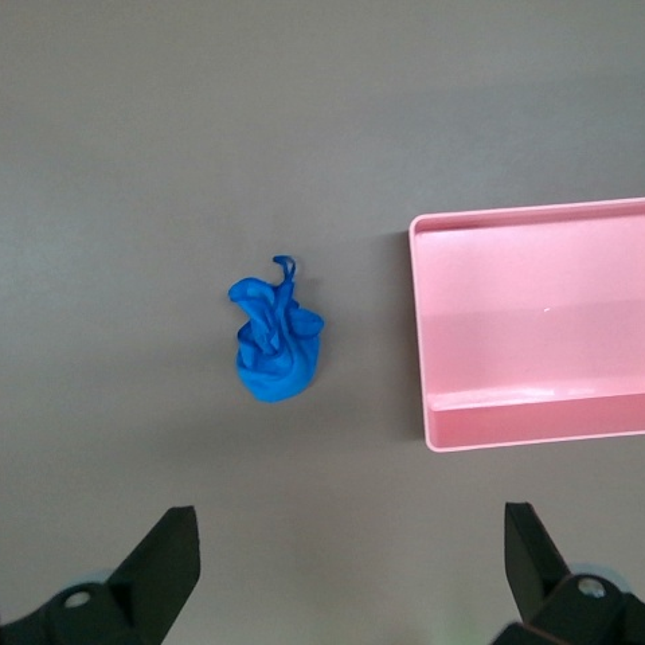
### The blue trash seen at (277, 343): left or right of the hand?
Left

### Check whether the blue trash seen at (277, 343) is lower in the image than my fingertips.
No

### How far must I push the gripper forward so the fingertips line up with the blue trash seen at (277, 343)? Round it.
About 0.41 m

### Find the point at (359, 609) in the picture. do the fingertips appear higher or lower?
Higher

